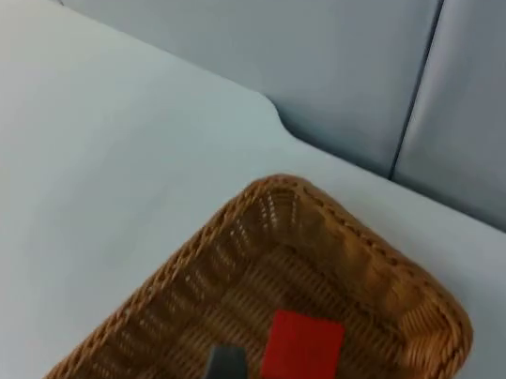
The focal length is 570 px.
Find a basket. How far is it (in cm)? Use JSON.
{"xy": [282, 249], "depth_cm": 47.5}
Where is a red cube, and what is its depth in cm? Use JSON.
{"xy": [300, 361], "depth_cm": 39.0}
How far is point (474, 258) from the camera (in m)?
0.46
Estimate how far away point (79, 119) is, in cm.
57.6
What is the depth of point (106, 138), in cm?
56.3
